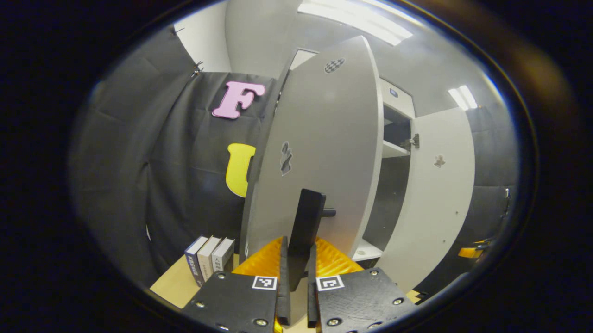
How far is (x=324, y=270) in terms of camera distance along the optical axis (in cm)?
7.5

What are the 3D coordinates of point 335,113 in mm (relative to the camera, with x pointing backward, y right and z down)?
(-145, 43, -68)

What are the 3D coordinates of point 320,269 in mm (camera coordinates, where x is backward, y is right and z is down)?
(-77, 16, 77)

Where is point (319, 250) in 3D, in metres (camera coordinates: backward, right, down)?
(-0.106, 0.020, 0.079)

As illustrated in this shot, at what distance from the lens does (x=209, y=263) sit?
150 millimetres

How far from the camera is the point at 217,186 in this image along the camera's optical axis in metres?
0.43

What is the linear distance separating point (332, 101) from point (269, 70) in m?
1.09

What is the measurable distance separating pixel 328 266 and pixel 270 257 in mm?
44

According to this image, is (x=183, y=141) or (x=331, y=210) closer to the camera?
(x=331, y=210)

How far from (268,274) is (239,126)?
1.499ft

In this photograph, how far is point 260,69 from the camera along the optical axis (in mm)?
874

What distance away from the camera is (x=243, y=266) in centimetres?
7.7

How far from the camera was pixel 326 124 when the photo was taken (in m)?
0.15

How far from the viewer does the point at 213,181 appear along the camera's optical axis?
43.3 centimetres

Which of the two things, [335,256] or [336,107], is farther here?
[336,107]

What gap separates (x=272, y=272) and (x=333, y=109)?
17.8 cm

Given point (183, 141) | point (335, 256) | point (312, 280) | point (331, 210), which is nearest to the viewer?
point (312, 280)

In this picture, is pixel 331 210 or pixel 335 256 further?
pixel 331 210

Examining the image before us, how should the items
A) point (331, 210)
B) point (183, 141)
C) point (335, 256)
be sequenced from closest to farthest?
point (335, 256)
point (331, 210)
point (183, 141)

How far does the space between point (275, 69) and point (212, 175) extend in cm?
101.9

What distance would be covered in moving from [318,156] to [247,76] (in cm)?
50.3

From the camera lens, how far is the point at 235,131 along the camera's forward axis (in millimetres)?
427

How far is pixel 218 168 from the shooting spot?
429mm
